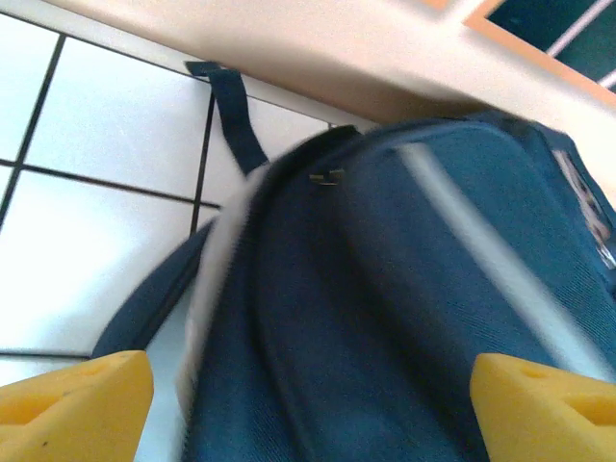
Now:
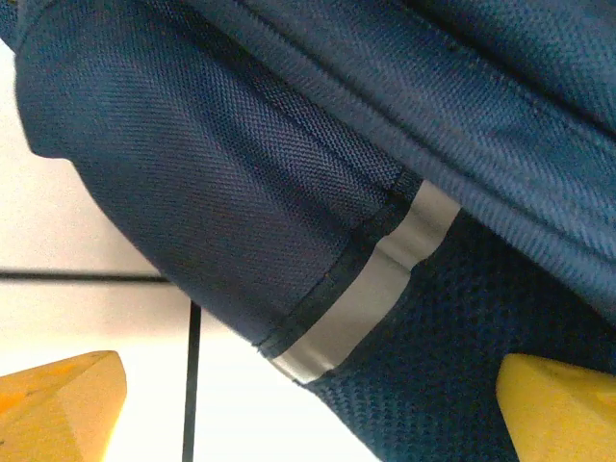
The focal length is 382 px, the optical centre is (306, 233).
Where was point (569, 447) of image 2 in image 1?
on the gripper
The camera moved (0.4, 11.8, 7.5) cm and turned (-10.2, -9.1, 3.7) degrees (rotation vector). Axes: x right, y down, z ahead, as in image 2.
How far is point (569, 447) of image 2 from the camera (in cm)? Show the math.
In image 1: it moves with the camera, so can't triangulate
Depth by eye ~ 7.1 cm
